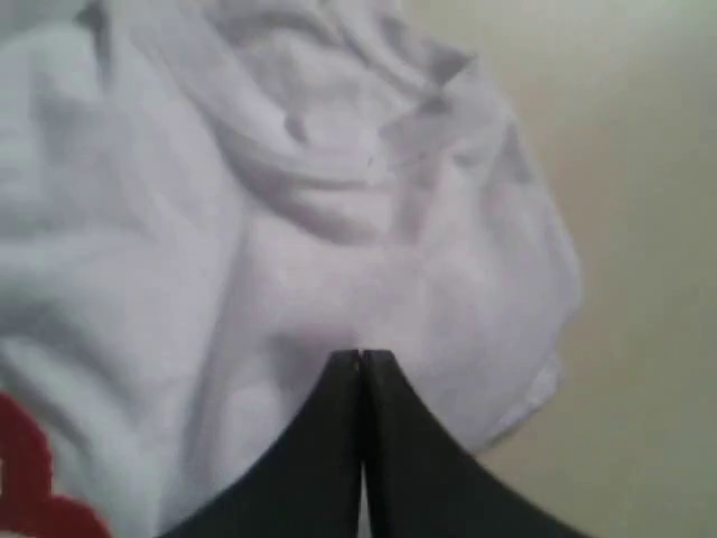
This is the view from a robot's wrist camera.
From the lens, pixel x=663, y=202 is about 26.3 centimeters away.
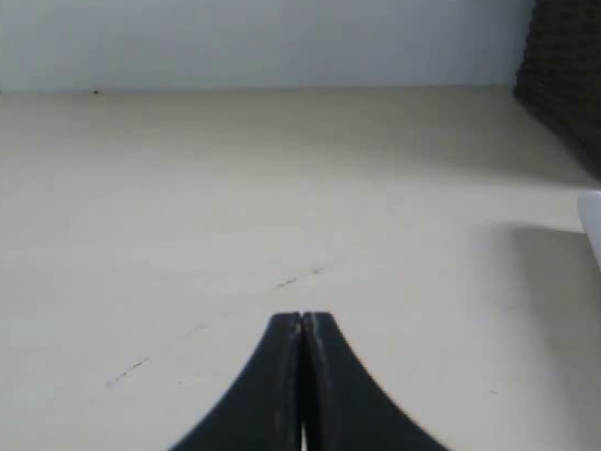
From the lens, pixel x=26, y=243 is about 41.9 centimeters away.
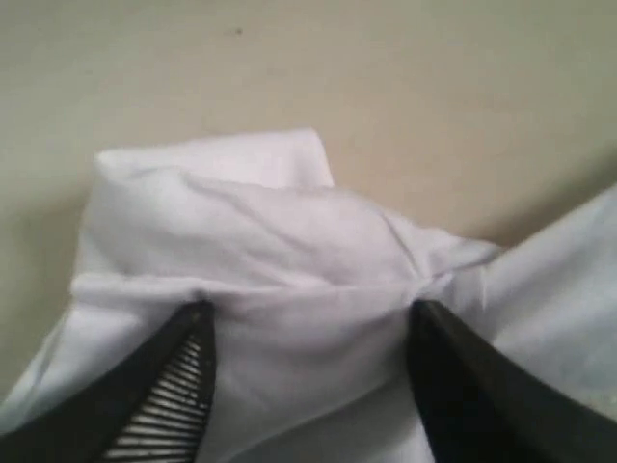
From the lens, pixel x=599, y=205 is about 12.3 centimeters away.
